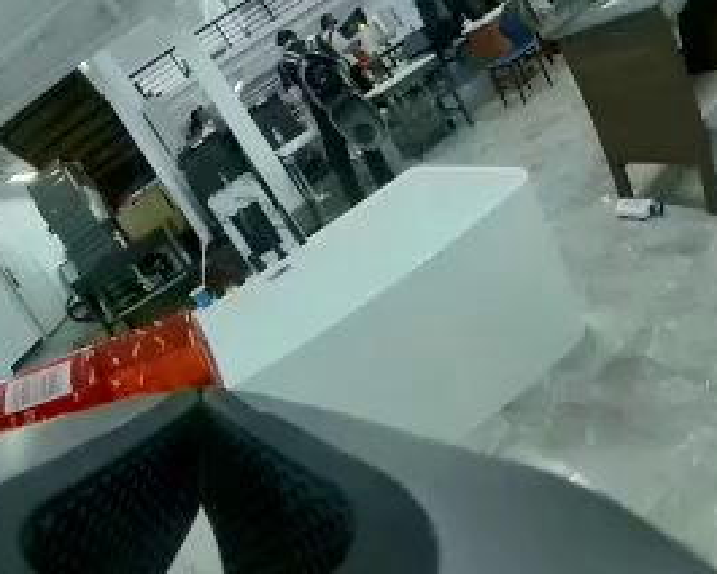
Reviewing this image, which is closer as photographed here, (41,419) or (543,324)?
(41,419)

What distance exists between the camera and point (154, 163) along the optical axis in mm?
3388

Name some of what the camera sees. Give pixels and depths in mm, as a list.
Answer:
- bathtub (397, 278): 1047 mm
- bottle (76, 381): 168 mm

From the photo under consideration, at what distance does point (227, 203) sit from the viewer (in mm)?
3100

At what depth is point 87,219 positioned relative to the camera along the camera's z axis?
3290mm

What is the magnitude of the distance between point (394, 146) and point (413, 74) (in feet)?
2.595

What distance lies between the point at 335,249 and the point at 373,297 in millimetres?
458

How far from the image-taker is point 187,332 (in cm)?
19.2

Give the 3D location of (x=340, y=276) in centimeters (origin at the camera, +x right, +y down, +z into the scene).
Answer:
(-5.0, -3.1, 125.0)

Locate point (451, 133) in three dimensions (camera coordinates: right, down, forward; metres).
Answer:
(0.966, -1.444, 3.980)

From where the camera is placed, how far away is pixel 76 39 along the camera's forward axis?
2569 millimetres

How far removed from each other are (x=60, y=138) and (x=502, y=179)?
14.666 ft

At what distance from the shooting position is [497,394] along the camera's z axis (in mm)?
1267

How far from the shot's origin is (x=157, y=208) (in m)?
3.283

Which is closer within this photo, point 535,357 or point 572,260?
point 535,357

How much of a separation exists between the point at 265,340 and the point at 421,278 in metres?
0.438

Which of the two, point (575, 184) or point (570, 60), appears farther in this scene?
point (575, 184)

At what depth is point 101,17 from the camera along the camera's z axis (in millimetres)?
2578
